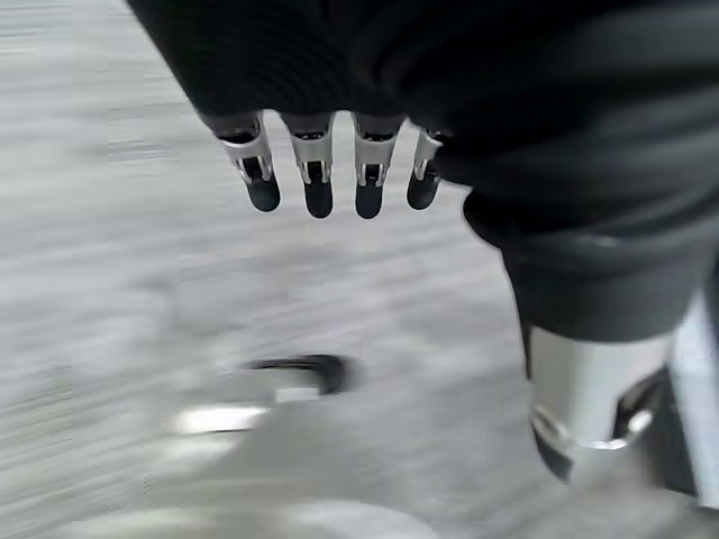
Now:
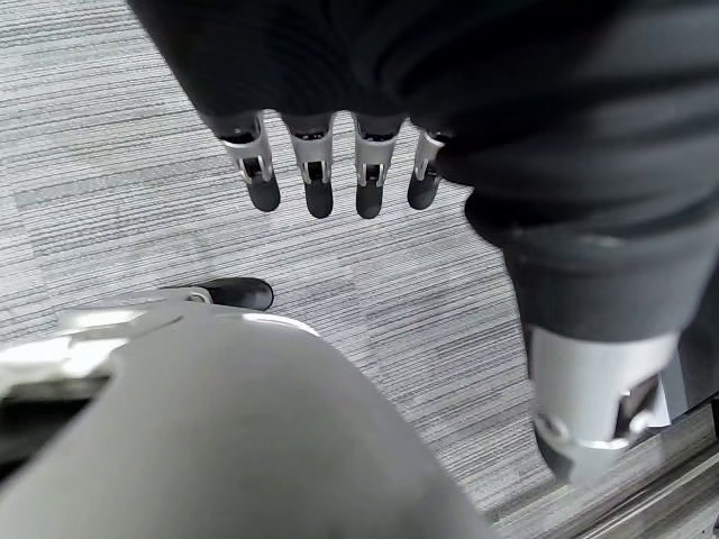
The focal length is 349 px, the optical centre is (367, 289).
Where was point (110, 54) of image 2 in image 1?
hidden
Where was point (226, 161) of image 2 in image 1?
[336, 251]
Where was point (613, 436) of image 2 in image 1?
on the gripper
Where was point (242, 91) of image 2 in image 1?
on the gripper
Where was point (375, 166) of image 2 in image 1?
on the gripper
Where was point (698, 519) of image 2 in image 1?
out of view
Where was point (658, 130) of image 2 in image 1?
on the gripper
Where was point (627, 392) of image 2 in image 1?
on the gripper
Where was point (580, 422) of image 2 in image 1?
on the gripper
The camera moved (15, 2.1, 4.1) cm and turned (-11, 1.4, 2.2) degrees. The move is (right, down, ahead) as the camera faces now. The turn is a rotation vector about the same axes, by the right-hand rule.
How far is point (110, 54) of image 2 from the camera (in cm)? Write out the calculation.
In image 1: hidden, so can't triangulate
Estimated depth ≈ 51.6 cm
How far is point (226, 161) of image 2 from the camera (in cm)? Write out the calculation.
In image 1: (336, 251)
Lens distortion: small
Corrected for the turn = (336, 251) rotated by (11, -1.4, -2.2) degrees = (323, 182)
Disparity in x = 323 - 226 = 97 px
Pixels from centre = 323 - 367 = -44 px
Depth = (focal length * move right - pixels from centre * move ahead) / disparity = (349 * 15 - (-44) * 4.1) / 97 = (5235 - (-180.4)) / 97 = 5415.4 / 97 = 55.8 cm
